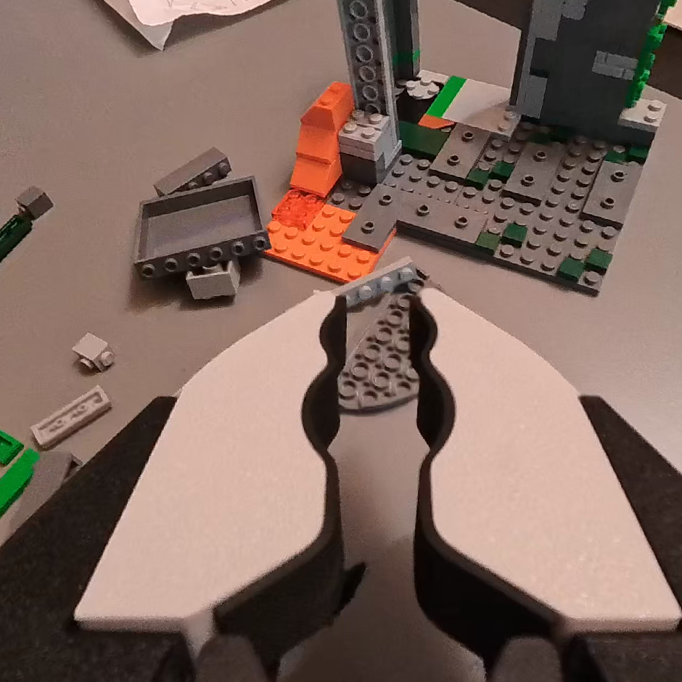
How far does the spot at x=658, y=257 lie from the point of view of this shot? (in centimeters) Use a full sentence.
The distance between the lens and the spot at x=658, y=257 is 21.3 cm.
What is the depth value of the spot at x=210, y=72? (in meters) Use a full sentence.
The distance from the camera to the spot at x=210, y=72 is 0.306 m.
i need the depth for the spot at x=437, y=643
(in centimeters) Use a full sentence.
From the viewpoint of this photo, the spot at x=437, y=643 is 15.3 cm away.
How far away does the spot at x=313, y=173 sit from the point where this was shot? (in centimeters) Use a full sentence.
The camera sees the spot at x=313, y=173 at a depth of 23.8 cm.
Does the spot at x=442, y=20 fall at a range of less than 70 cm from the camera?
Yes.
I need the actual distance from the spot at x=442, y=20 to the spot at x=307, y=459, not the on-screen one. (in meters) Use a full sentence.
Between the spot at x=442, y=20 and the spot at x=307, y=459, the distance is 0.305 m.
